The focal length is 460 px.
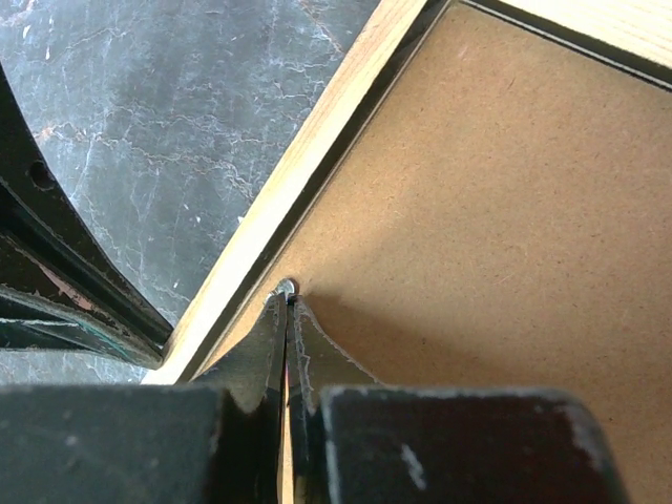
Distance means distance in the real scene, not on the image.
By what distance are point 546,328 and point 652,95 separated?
59 millimetres

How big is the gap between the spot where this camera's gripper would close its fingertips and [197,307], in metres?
0.042

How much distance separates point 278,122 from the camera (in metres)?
0.180

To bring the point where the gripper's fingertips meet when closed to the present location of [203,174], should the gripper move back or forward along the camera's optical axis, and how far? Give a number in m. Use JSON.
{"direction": "forward", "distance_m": 0.052}

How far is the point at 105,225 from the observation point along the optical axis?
9.34 inches

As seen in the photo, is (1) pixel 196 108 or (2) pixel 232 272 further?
(1) pixel 196 108

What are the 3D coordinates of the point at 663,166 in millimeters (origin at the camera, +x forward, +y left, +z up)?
(110, -73, 19)

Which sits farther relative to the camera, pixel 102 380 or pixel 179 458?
pixel 102 380

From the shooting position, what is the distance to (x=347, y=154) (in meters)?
0.149

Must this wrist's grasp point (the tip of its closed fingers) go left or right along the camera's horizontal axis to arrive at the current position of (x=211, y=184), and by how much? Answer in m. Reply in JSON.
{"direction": "left", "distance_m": 0.039}

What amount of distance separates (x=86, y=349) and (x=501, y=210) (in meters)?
0.154

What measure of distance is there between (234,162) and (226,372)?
4.99 inches

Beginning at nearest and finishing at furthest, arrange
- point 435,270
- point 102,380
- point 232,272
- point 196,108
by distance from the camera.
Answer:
point 435,270, point 232,272, point 196,108, point 102,380

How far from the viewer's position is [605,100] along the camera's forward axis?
11.5 centimetres

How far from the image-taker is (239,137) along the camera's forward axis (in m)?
0.191

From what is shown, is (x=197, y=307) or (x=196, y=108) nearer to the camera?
(x=197, y=307)

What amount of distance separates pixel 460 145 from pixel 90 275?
0.123m

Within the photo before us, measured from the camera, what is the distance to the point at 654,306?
0.357 feet

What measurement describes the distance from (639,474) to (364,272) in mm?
82

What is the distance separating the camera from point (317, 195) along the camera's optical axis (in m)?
0.153

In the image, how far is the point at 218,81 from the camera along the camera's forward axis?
20.0 cm

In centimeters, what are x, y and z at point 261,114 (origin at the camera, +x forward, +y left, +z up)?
(18.5, 3.1, 5.7)

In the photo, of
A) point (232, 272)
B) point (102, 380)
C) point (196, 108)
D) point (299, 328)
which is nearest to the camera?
point (299, 328)

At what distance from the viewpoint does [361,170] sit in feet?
0.479

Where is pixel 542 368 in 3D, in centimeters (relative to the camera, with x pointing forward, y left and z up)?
(11.8, -5.1, -2.9)

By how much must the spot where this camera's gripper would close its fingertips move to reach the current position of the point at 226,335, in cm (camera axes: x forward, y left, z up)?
(2.2, 2.6, -1.5)
